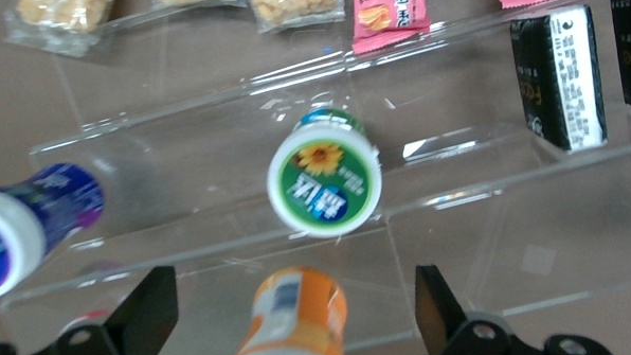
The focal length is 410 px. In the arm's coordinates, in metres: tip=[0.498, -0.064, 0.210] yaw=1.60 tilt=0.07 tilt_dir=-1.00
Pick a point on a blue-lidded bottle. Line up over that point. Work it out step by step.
Blue-lidded bottle: at (30, 214)
Spot straight below the gripper: (311, 223)
Gap right in the image ≈ -0.156 m
Gap up in the image ≈ 0.000 m
Image right, in the arm's axes = (cos(yaw), sin(yaw)) = (cos(1.60), sin(1.60)) = (-0.029, 1.000)
Image up, in the arm's axes = (-sin(yaw), cos(yaw)) = (-1.000, -0.029)
Move = gap right × image right + gap up × image up = -0.156 × (-0.029, 1.000) + 0.000 × (-1.000, -0.029) = (0.005, -0.156) m
Goal = tip + move = (0.498, -0.064) + (0.005, -0.156) = (0.503, -0.220) m
Length of the move = √(0.005² + (-0.156)²) = 0.156 m
Lined up already (within 0.02 m)? 0.156 ≥ 0.02, so no
